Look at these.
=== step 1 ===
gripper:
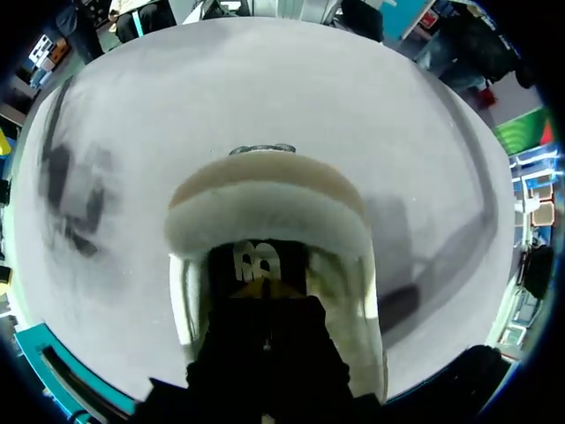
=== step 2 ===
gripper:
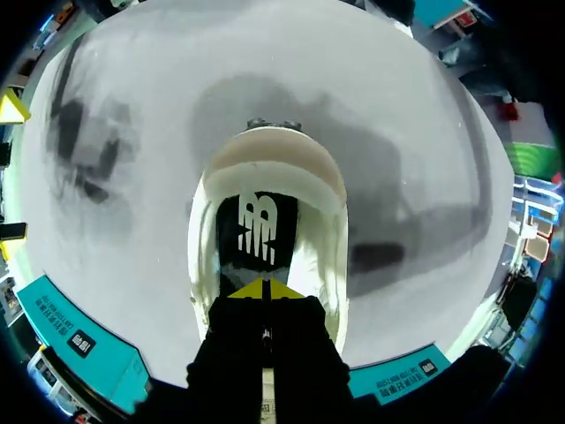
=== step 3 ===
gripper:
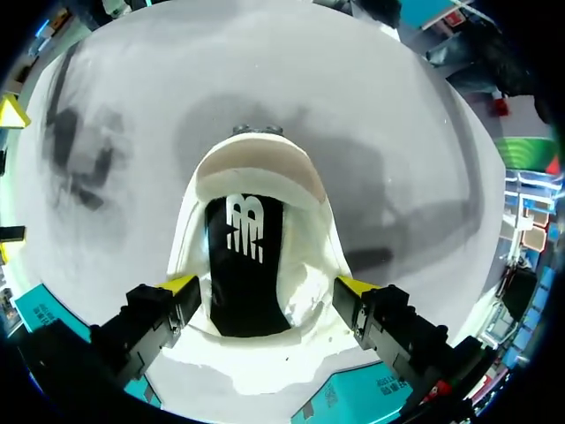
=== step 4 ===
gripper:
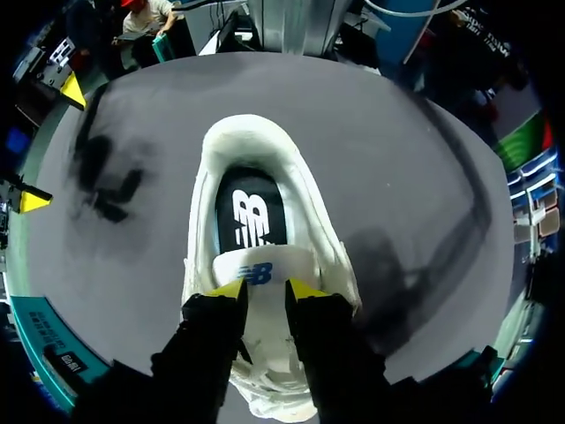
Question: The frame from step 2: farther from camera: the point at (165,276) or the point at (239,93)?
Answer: The point at (165,276) is farther.

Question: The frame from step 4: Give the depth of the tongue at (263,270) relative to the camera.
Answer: It's about 114 millimetres away.

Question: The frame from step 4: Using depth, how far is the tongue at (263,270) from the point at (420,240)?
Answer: 220 millimetres

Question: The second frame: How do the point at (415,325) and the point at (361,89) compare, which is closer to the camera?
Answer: The point at (361,89), by the look of it.

